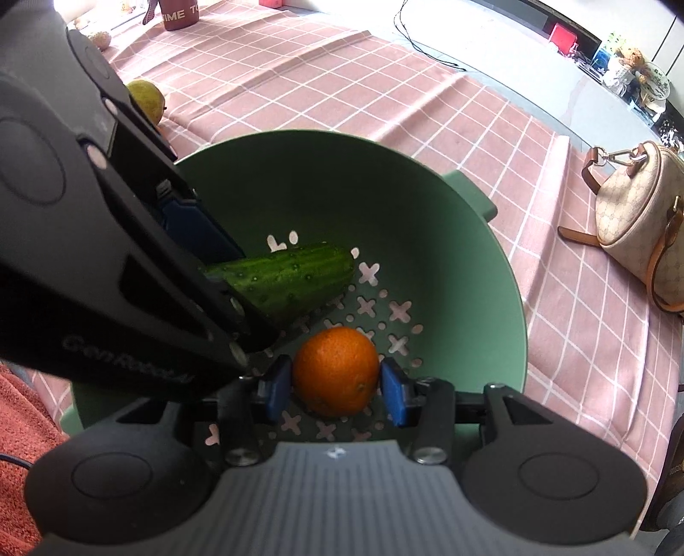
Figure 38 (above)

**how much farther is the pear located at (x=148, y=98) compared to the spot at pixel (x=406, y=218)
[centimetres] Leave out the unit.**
5.1

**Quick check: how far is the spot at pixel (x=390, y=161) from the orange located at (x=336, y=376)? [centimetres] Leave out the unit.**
10.9

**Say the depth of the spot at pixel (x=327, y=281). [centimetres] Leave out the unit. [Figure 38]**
16.9

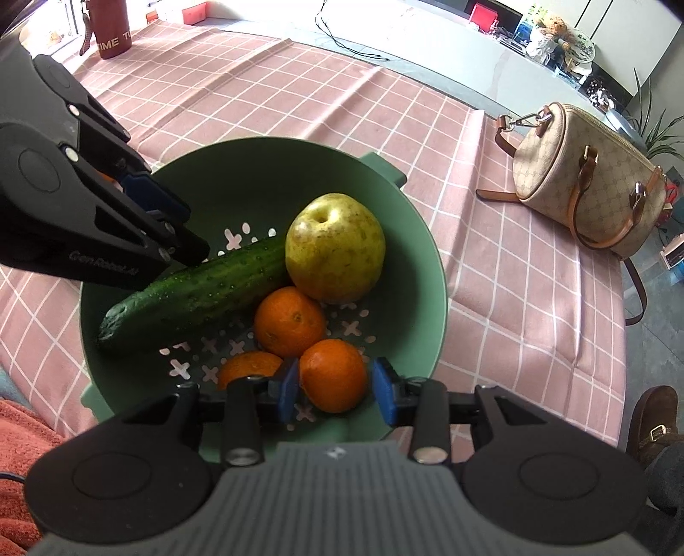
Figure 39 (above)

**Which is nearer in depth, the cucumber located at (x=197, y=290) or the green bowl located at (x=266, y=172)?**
cucumber

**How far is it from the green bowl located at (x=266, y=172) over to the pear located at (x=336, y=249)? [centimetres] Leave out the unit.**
8.6

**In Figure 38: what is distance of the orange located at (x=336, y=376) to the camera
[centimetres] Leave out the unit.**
13.4

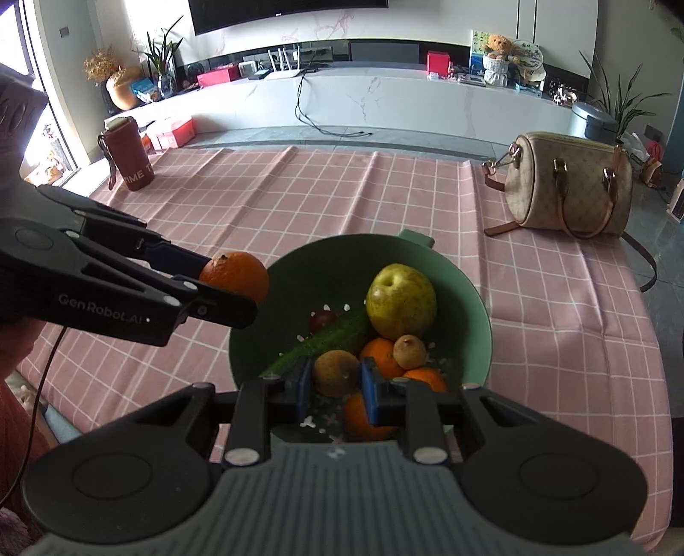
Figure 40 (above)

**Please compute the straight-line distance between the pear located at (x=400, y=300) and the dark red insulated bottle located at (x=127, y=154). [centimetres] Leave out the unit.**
63.0

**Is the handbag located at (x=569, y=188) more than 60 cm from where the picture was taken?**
No.

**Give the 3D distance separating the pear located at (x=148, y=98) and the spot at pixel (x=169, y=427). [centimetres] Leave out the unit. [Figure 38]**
29.7

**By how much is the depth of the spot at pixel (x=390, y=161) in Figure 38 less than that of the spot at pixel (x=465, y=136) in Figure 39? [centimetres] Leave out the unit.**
20.7

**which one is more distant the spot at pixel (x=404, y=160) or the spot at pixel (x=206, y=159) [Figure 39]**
spot at pixel (x=404, y=160)

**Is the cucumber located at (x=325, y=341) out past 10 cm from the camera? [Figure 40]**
Yes.

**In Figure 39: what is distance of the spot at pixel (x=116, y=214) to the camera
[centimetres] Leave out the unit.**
9.3

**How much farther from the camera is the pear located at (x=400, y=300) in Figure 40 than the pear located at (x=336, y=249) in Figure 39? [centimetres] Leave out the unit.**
7.7

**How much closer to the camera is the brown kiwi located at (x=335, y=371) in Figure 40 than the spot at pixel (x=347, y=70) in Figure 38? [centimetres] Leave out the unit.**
19.5

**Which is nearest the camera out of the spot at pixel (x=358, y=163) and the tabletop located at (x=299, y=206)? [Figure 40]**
tabletop located at (x=299, y=206)

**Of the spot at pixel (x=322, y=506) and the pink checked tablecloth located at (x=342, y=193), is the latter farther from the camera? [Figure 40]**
Yes.

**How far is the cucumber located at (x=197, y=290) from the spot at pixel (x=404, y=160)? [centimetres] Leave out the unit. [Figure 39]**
25.6

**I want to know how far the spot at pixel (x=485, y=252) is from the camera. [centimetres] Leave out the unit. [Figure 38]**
13.9

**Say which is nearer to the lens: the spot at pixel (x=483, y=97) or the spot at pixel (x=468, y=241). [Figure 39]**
spot at pixel (x=468, y=241)

